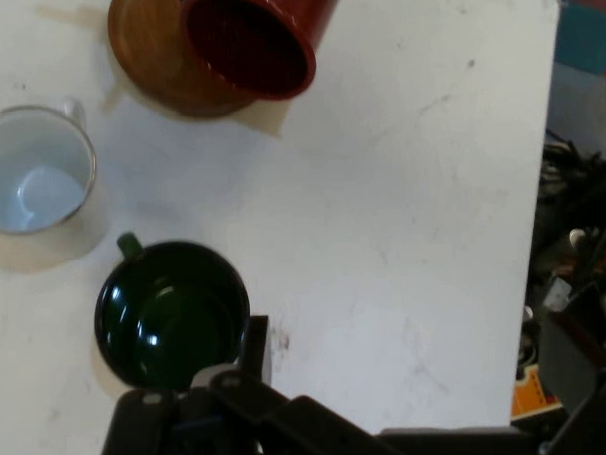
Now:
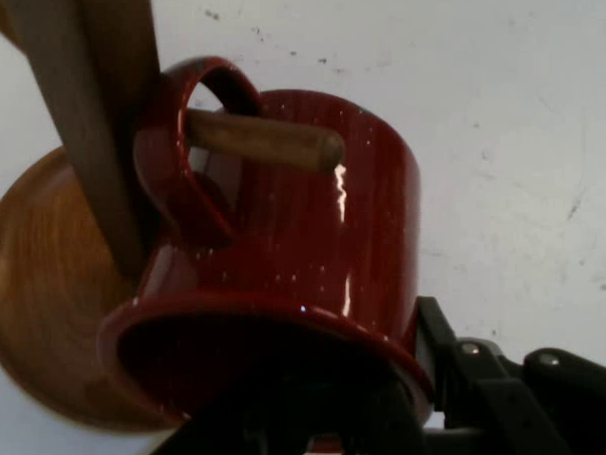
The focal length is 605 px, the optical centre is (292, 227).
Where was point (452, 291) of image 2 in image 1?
[375, 27]
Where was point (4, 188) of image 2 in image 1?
[103, 5]
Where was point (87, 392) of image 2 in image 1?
[184, 99]
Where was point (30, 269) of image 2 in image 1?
[136, 42]
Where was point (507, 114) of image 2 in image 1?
out of view
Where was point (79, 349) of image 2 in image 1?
[174, 79]
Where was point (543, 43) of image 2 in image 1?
out of view
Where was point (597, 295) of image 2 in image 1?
[459, 18]
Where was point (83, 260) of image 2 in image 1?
[163, 34]
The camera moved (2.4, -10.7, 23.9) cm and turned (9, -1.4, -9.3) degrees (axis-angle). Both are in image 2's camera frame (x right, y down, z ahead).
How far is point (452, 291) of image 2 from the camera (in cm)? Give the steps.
Match in image 1: (375, 27)
Lens distortion: small
With the camera's turn undone = (375, 27) rotated by (-9, 1.4, 9.3) degrees = (410, 143)
Parallax in y = 143 - 291 = -148 px
Pixels from centre = 143 - 227 = -84 px
Depth = (focal length * move down - pixels from centre * move ahead) / parallax = (605 * (-10.7) - (-84) * 23.9) / (-148) = (-6473.5 - (-2007.6)) / (-148) = -4465.9 / (-148) = 30.2 cm
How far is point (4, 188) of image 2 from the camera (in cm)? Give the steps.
Match in image 1: (103, 5)
Lens distortion: small
With the camera's turn undone = (103, 5) rotated by (-9, 1.4, 9.3) degrees = (156, 84)
Parallax in x = 156 - 4 = 152 px
Pixels from centre = 156 - 292 = -136 px
Depth = (focal length * move right - pixels from centre * move ahead) / parallax = (605 * 2.4 - (-136) * 23.9) / 152 = (1452 - (-3250.4)) / 152 = 4702.4 / 152 = 30.9 cm
